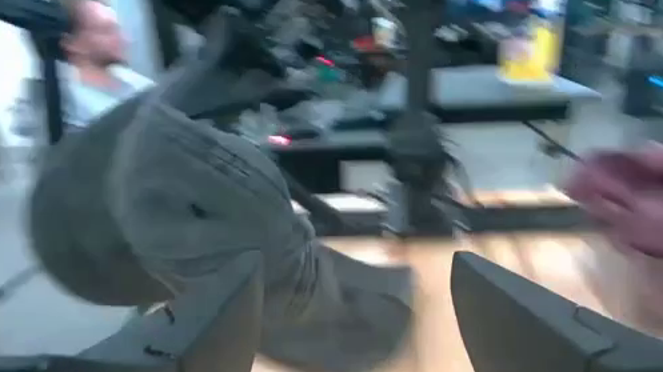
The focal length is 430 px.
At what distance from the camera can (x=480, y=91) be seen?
1030mm

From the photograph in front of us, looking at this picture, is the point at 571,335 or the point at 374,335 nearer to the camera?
the point at 571,335

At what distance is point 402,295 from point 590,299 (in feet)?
0.705

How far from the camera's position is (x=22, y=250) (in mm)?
2722

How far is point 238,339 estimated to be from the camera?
0.257ft

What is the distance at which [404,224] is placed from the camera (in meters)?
0.686

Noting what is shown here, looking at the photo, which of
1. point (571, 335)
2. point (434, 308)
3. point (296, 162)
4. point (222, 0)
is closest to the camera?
point (571, 335)

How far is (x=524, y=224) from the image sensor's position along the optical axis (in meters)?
0.671

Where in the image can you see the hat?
(176, 226)

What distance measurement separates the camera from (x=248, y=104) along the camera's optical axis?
28.5cm

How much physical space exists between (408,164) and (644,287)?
1.071ft

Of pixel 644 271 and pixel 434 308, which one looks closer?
pixel 644 271

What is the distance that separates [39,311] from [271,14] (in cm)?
237.0

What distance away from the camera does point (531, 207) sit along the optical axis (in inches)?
28.30

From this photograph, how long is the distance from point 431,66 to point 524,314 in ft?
1.898

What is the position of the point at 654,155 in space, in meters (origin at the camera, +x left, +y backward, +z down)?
(-0.324, -0.439, -0.031)

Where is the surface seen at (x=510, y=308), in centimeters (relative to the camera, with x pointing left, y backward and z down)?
(-3.3, -8.0, 2.3)

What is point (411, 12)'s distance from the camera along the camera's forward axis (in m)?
0.593
